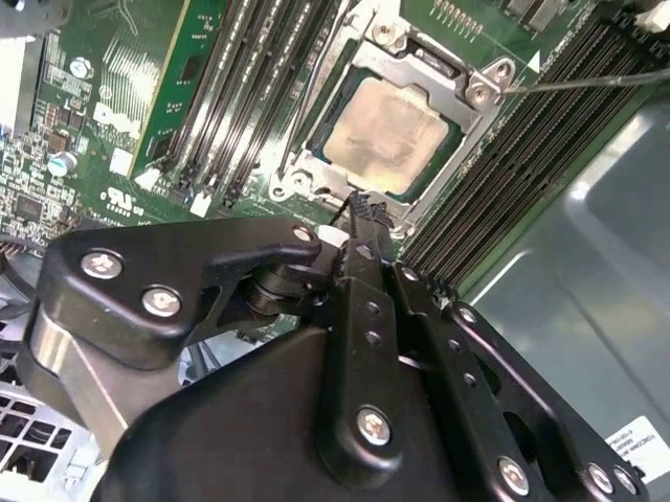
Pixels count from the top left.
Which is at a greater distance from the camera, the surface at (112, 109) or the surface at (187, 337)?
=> surface at (112, 109)
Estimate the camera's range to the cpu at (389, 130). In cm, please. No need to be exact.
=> 17
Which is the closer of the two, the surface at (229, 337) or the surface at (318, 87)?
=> surface at (318, 87)
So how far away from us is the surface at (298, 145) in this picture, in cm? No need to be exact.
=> 18
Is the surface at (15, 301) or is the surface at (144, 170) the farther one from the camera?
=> surface at (15, 301)
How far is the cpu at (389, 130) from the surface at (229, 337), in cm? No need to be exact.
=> 16
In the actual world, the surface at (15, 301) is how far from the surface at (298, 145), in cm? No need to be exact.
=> 18
